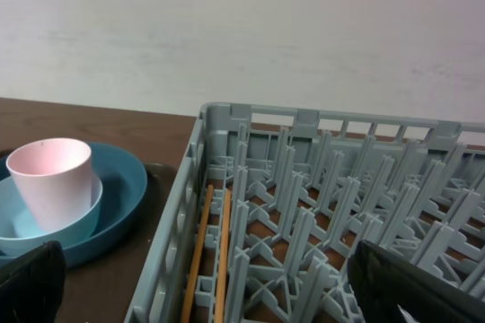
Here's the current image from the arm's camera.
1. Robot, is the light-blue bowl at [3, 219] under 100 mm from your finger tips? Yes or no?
no
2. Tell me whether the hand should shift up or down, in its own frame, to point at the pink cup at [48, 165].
down
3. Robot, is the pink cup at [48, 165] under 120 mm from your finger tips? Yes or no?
no
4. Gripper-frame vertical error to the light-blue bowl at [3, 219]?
112 mm down
